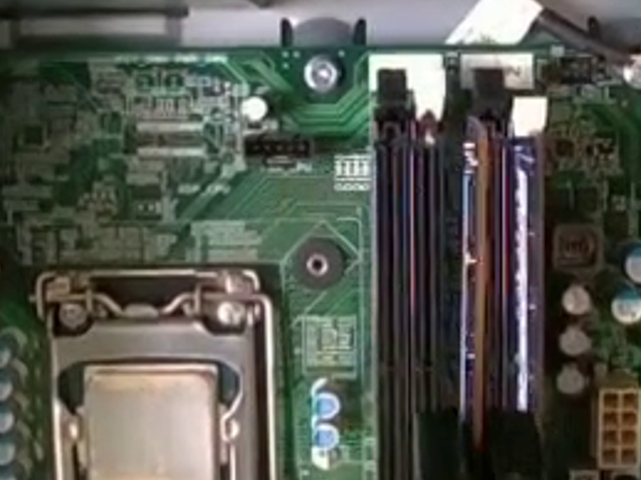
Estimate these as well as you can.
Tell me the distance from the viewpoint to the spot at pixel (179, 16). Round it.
0.22 m.
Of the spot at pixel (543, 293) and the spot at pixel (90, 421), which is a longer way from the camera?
The spot at pixel (90, 421).
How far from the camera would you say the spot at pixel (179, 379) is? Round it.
0.23 m.
